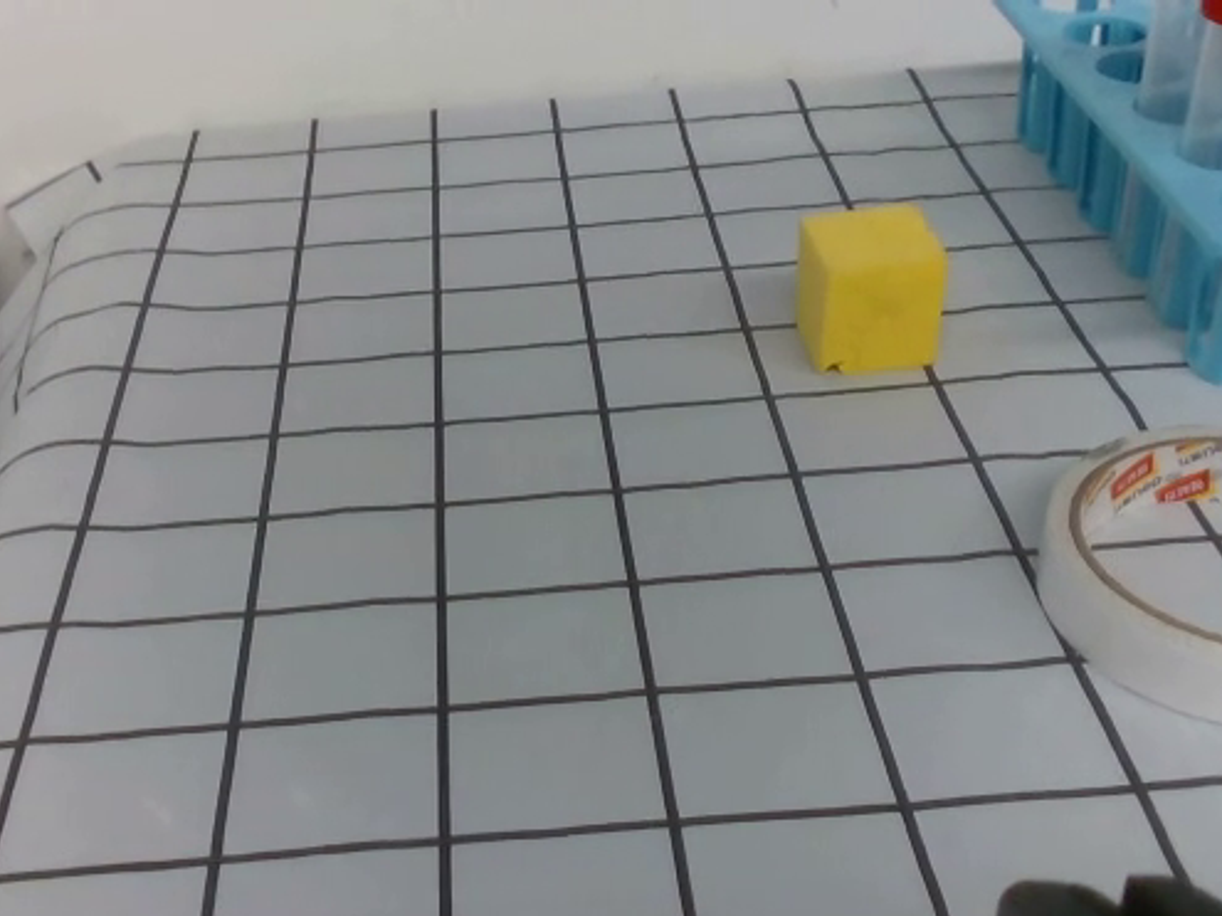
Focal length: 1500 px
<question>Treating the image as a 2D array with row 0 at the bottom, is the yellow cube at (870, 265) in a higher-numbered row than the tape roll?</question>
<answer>yes</answer>
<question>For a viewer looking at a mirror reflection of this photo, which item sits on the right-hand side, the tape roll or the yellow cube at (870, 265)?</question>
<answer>the yellow cube</answer>
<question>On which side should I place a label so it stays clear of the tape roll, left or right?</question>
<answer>left</answer>
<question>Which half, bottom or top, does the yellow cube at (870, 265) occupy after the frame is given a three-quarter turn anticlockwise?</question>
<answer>bottom</answer>
